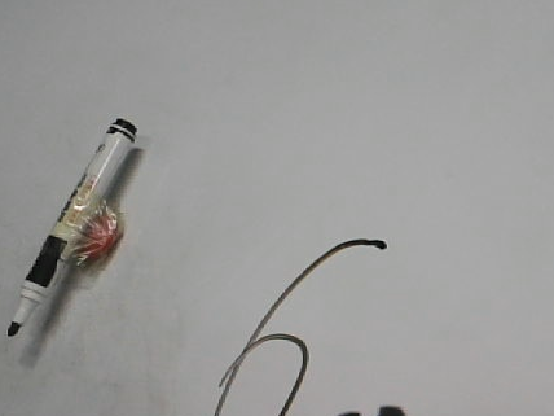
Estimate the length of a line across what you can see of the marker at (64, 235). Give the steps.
True span ≈ 14.2 cm
Opposite edges: (8, 334), (129, 122)
Span in the image = √((129 - 8)² + (334 - 122)²) = 244 px
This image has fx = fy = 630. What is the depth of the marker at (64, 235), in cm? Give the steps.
Distance = focal length · true span / span in the image = 630 · 14.2 / 244 = 36.7 cm
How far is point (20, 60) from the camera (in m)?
0.504
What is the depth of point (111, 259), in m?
0.379
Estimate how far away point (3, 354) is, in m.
0.385
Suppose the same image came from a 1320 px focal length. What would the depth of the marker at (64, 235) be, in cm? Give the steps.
Distance = focal length · true span / span in the image = 1320 · 14.2 / 244 = 76.8 cm
